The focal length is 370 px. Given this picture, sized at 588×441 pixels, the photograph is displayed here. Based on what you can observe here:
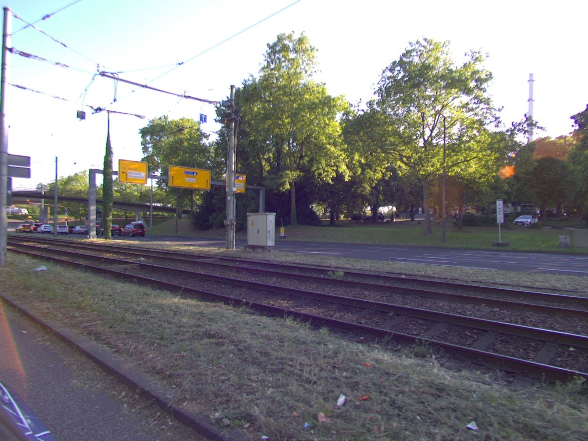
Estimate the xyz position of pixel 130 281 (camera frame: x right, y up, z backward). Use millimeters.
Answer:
(-4307, -1557, -9802)

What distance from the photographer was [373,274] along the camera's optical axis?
1112 centimetres

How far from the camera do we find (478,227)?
152 feet

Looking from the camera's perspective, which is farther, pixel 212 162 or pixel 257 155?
pixel 212 162

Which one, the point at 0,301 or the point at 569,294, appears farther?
the point at 569,294

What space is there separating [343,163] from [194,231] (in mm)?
26333

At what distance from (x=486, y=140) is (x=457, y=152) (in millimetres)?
4927

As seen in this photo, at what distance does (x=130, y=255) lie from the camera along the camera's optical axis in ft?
58.6

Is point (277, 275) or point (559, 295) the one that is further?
point (277, 275)

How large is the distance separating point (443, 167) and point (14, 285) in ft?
93.4

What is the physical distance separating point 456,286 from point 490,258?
33.3 ft

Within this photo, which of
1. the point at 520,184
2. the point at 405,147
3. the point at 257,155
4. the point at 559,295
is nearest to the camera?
the point at 559,295

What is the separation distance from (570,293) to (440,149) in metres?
26.0

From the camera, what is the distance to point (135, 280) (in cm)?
971

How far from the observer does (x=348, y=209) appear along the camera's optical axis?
147ft

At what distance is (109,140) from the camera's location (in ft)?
95.0

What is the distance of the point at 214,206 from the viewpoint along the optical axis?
52.8 metres

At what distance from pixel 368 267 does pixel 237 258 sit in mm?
6328

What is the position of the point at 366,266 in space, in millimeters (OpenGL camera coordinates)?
(2396, -1490, -12071)

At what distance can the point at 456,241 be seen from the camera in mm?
29085

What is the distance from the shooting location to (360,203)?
4467 cm

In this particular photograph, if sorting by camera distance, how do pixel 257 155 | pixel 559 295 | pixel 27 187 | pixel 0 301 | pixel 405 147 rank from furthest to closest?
pixel 27 187 → pixel 257 155 → pixel 405 147 → pixel 559 295 → pixel 0 301

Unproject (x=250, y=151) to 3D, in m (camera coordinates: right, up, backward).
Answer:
(-5.36, 8.30, -45.53)
